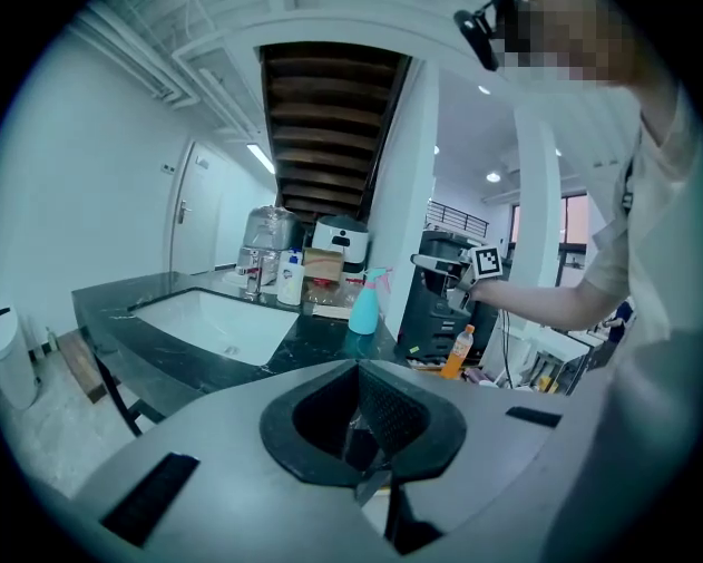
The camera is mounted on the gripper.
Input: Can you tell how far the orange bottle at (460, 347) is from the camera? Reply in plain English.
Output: Roughly 0.53 m.
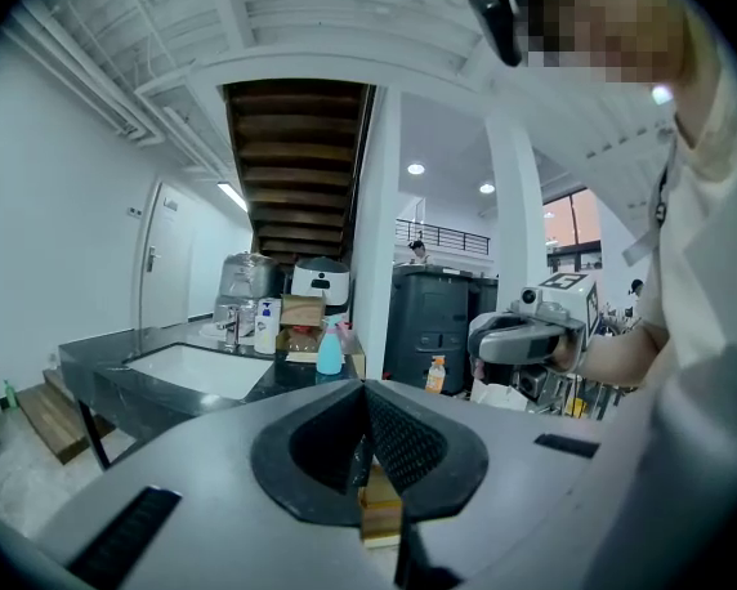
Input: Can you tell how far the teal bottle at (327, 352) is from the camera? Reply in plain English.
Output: Roughly 0.59 m.
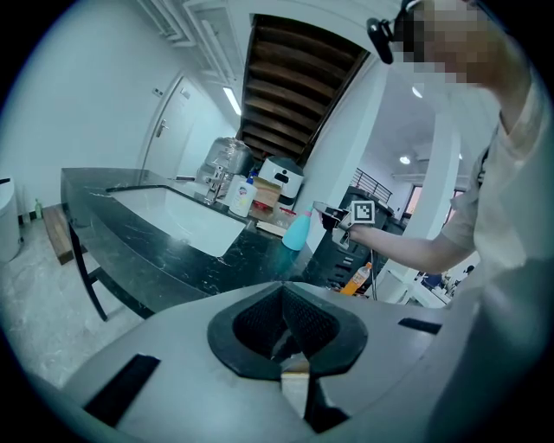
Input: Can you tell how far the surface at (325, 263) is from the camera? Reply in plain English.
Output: Roughly 1.10 m.
